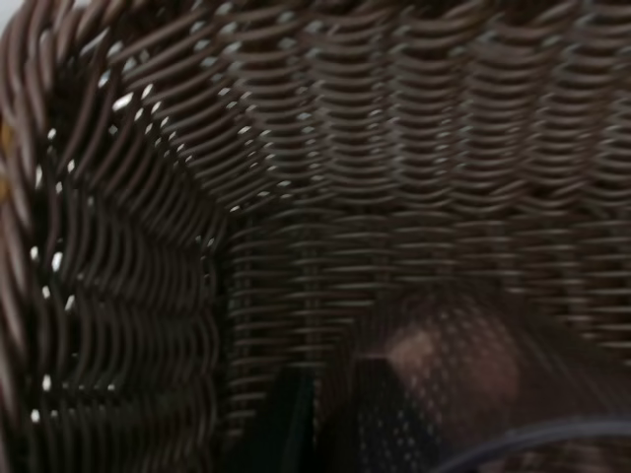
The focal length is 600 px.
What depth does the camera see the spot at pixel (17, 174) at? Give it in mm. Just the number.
120

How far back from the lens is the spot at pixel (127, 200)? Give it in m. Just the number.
0.153

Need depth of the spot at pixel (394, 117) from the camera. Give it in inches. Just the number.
6.9

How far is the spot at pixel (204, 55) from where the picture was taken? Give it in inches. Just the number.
6.0

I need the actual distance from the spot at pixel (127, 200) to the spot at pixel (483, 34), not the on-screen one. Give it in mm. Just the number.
98

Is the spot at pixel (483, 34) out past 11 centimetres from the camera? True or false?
True

